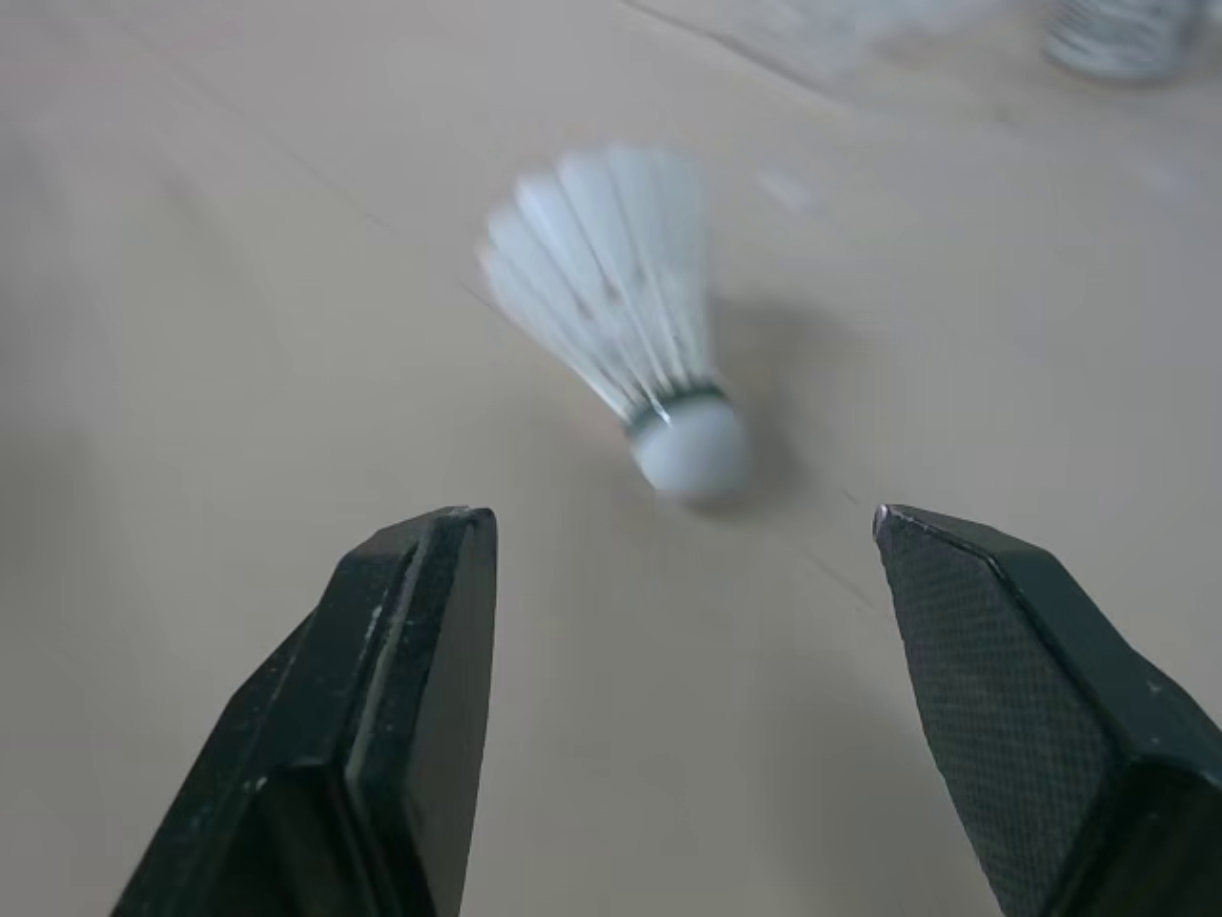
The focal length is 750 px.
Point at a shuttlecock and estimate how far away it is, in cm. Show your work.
Pixel: (592, 258)
Endpoints: (577, 155), (634, 455)
Size in pixels = √((634 − 577)² + (455 − 155)²) = 305 px
Actual size ≈ 7.9 cm
Distance from the camera = focal length × actual size / size in pixels = 750 × 7.9 / 305 = 19.4 cm
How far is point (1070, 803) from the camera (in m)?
0.061
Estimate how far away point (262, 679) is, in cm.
6.1
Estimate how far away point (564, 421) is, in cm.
19.2
